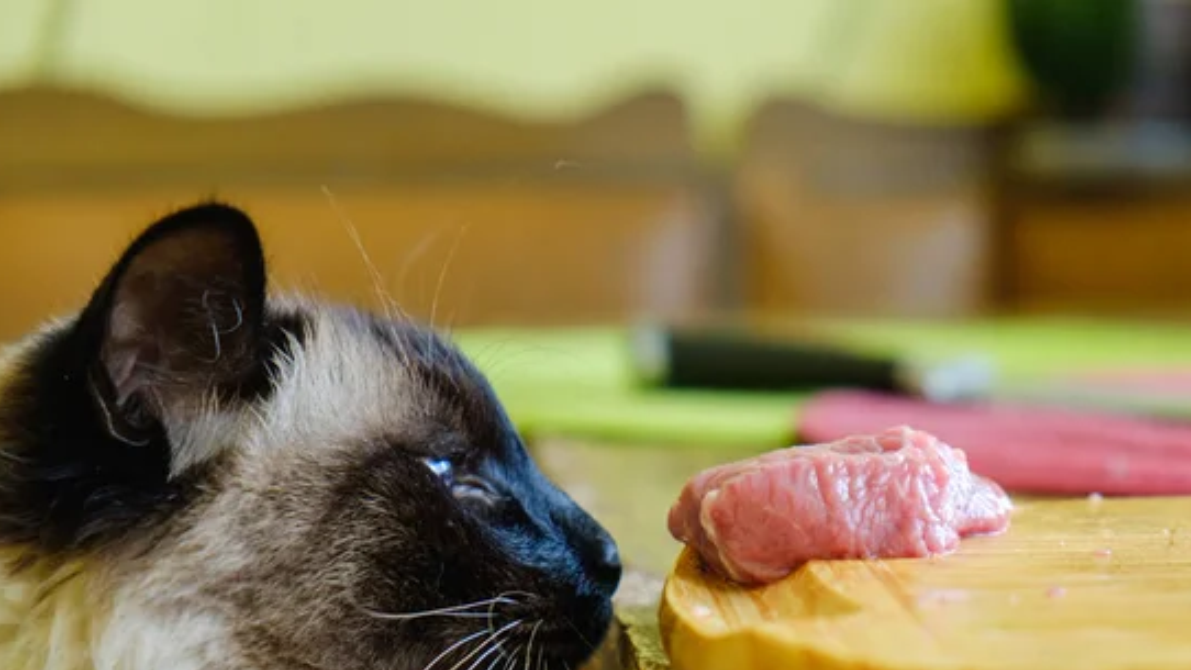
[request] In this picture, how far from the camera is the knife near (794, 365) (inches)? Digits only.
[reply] 33.5
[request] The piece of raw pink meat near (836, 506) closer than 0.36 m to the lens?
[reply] nope
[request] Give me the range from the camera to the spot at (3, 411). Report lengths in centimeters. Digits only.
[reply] 47.8
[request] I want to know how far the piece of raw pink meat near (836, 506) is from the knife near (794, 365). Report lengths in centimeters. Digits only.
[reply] 37.6
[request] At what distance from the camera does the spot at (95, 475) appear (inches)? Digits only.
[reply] 18.6
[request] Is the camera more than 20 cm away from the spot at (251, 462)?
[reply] yep
